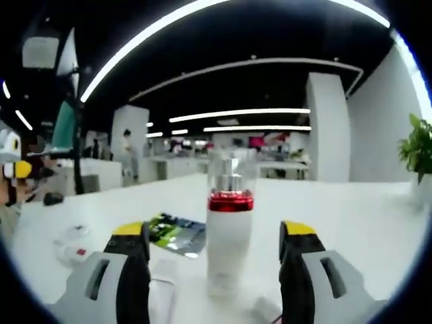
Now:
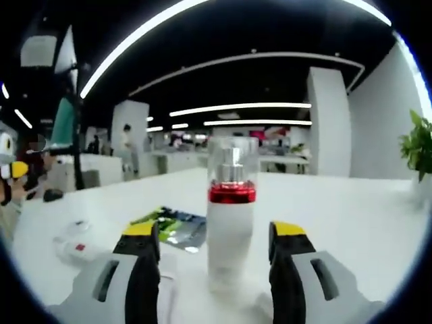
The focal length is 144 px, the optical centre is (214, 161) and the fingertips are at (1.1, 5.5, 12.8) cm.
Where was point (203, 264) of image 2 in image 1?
[202, 269]
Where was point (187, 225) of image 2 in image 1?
[187, 231]
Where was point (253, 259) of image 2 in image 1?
[251, 265]
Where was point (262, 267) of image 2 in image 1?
[260, 272]
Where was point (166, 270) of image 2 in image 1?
[165, 275]
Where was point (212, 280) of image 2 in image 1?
[212, 285]
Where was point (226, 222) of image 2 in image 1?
[225, 229]
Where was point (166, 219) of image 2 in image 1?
[166, 225]
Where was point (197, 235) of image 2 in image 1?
[196, 241]
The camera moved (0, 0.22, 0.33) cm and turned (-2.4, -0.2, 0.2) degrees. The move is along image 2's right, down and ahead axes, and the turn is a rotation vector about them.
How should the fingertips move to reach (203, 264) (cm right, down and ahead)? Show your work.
Match in image 1: (202, 269)
Lens distortion: too large to triangulate
Depth by eye ≈ 17.8 cm
Right of the camera ≈ -1.7 cm
Down from the camera ≈ 15.8 cm
Offset = (right, down, depth) − fingertips = (-1.7, 15.8, 17.8) − (1.1, 5.5, 12.8) = (-2.8, 10.3, 5.0) cm
If I closed now, would that point be between the fingertips? no
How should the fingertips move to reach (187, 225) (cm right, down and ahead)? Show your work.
Match in image 1: (187, 231)
Lens distortion: small
Corrected for the turn = (187, 231) rotated by (2.4, 0.2, -0.2) degrees = (188, 224)
Shift in x = 188 − 187 = 1 px, too small to triangulate
Depth by eye ≈ 30.2 cm
Right of the camera ≈ -6.1 cm
Down from the camera ≈ 14.7 cm
Offset = (right, down, depth) − fingertips = (-6.1, 14.7, 30.2) − (1.1, 5.5, 12.8) = (-7.2, 9.2, 17.4) cm
If I closed now, would that point be between the fingertips? no
